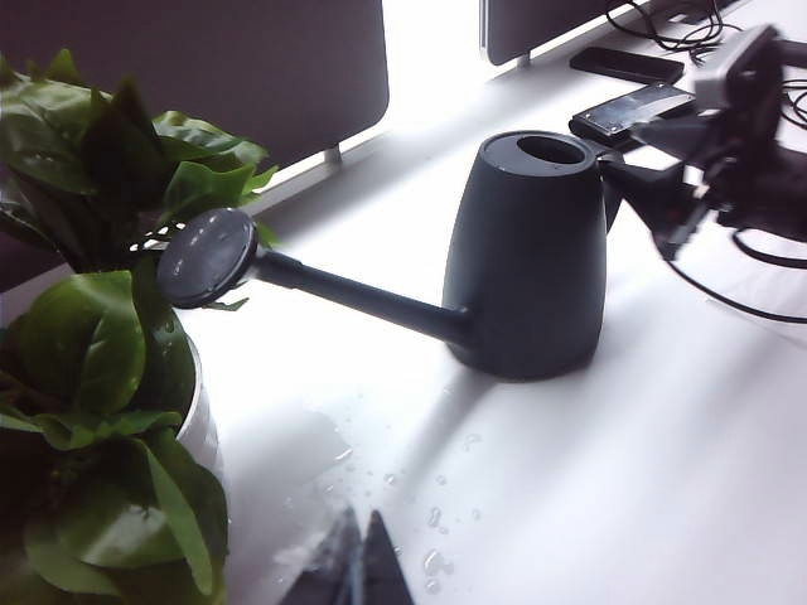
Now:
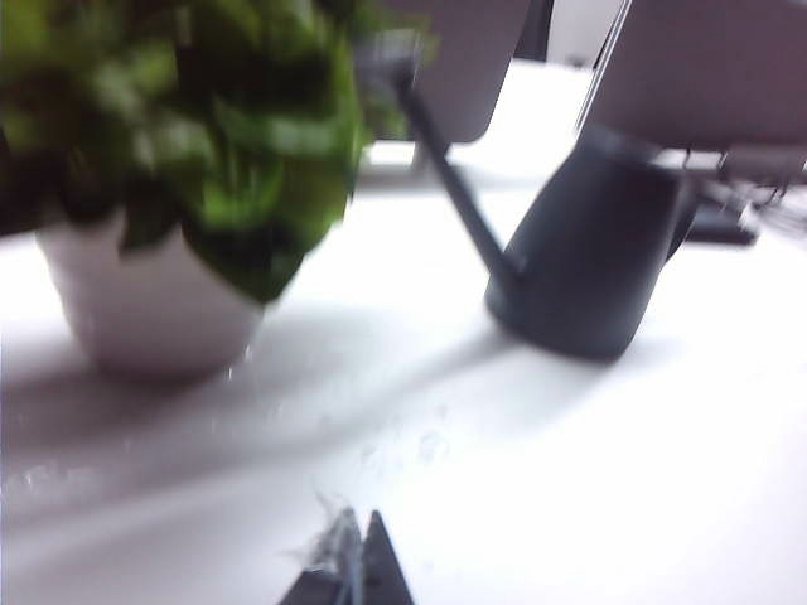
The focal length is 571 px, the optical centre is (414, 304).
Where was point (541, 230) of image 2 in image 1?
[471, 270]
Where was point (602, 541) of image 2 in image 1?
out of view
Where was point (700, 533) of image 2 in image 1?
[720, 551]
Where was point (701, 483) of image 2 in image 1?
[710, 483]
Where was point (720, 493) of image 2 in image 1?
[731, 488]
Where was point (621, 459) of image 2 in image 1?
[625, 491]
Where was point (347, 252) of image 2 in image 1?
[293, 340]
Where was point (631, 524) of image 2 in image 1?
[651, 573]
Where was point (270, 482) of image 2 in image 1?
out of view
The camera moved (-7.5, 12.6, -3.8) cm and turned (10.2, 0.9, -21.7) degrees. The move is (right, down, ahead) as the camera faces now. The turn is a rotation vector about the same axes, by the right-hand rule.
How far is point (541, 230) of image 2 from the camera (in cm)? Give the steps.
Match in image 1: (471, 270)
Lens distortion: small
With the camera's turn undone = (471, 270) rotated by (-10.2, -0.9, 21.7) degrees = (452, 392)
Shift in y = 392 − 230 = 162 px
Pixels from centre = 392 − 304 = 88 px
Depth = (focal length × move down − pixels from centre × move ahead) ÷ shift = (571 × 12.6 − 88 × (-3.8)) ÷ 162 = (7194.6 − (-334.4)) ÷ 162 = 7529 ÷ 162 = 46.5 cm
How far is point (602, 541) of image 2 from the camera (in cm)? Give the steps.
Match in image 1: out of view, so can't triangulate
Depth ≈ 33.2 cm
